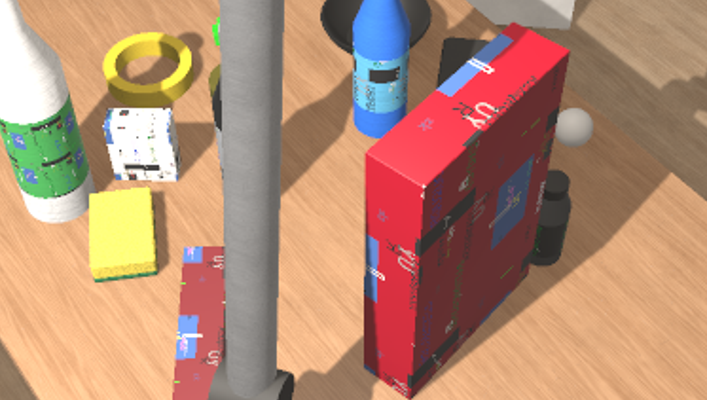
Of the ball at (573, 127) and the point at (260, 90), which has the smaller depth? The point at (260, 90)
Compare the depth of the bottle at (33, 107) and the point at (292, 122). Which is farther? The point at (292, 122)
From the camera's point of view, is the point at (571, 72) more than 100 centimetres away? Yep
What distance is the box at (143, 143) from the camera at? 123.3 centimetres
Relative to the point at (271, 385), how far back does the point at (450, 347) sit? 16.4 centimetres
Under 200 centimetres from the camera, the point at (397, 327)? Yep
